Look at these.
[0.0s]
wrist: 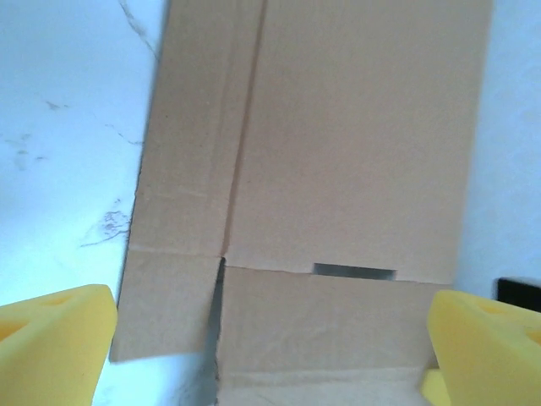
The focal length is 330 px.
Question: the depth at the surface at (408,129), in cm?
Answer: 20.9 cm

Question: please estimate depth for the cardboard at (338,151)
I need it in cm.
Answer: 19.6 cm

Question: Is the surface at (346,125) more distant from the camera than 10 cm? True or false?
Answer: true

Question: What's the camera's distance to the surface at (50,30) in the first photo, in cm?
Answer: 11.4 cm

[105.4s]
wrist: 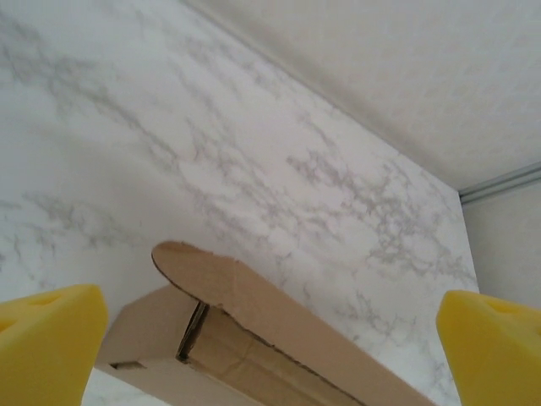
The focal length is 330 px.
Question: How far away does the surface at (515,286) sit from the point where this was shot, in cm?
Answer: 72.0 cm

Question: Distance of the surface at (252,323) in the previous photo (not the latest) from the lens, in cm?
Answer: 16.7 cm

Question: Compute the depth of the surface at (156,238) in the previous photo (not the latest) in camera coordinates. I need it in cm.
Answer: 15.2 cm

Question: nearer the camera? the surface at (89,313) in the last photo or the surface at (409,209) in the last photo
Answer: the surface at (89,313) in the last photo

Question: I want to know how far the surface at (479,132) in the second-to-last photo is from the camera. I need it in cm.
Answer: 56.2 cm

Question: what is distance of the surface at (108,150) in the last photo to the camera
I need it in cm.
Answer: 32.3 cm

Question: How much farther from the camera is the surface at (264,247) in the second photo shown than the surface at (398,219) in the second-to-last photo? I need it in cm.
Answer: 18.9 cm

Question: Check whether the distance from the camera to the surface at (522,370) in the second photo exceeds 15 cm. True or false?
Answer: false

